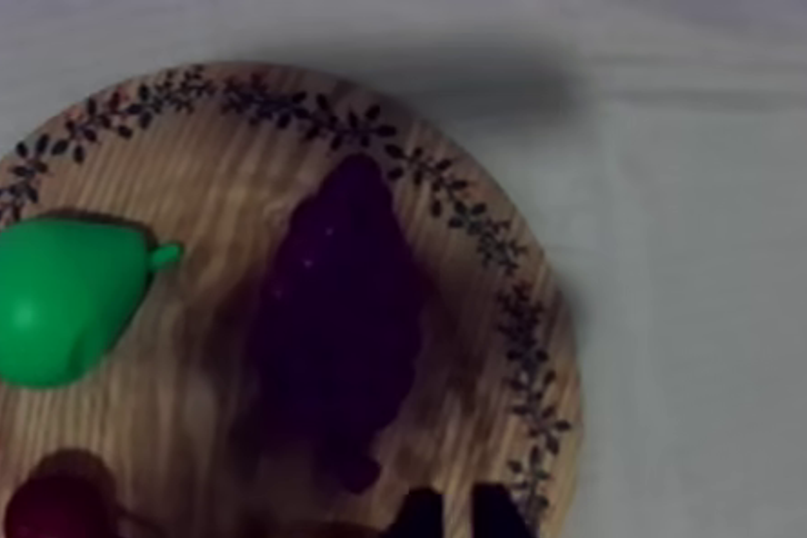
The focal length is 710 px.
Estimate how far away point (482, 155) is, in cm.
30.5
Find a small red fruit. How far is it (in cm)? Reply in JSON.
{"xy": [53, 529], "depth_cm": 22.5}
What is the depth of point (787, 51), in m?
0.347
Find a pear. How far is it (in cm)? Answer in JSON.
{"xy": [48, 300], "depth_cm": 21.2}
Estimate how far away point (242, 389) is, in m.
0.283
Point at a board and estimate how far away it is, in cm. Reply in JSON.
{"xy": [220, 199], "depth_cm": 27.7}
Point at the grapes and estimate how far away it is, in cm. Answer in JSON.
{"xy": [337, 309], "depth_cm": 24.8}
